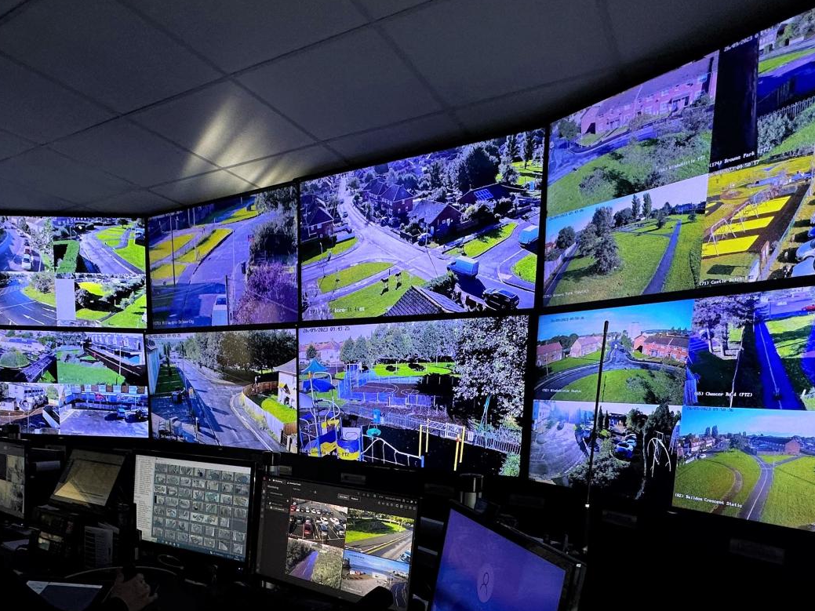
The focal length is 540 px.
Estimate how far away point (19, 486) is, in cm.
187.9
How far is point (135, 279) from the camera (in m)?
3.035
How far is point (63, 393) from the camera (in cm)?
299.8
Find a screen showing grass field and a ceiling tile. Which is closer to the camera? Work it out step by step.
Screen showing grass field: pixel (754, 404), depth ≈ 136.1 cm
Ceiling tile: pixel (98, 46), depth ≈ 165.9 cm
Depths: 136.1 < 165.9
Closer: screen showing grass field
